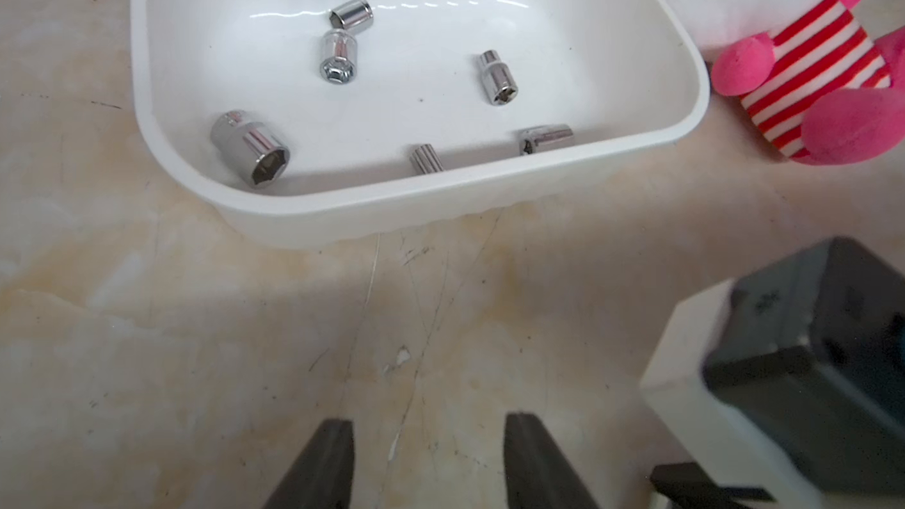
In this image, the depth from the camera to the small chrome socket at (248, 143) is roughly 19 centimetres.
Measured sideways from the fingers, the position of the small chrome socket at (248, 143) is 8 centimetres to the left.
